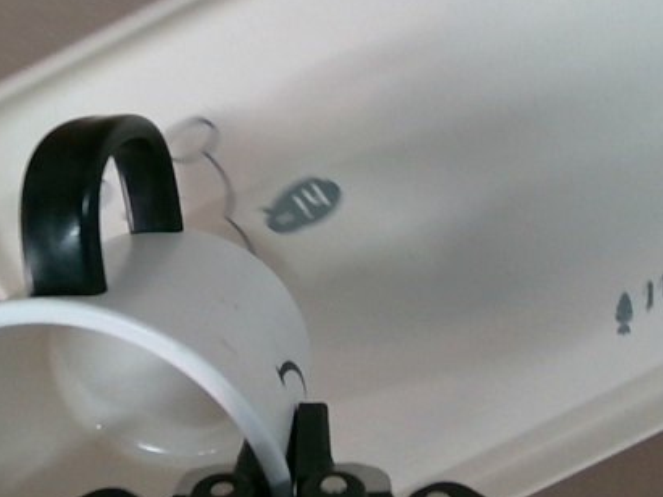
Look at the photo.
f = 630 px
cup (x, y) = column 134, row 407
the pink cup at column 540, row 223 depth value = no pink cup in this image
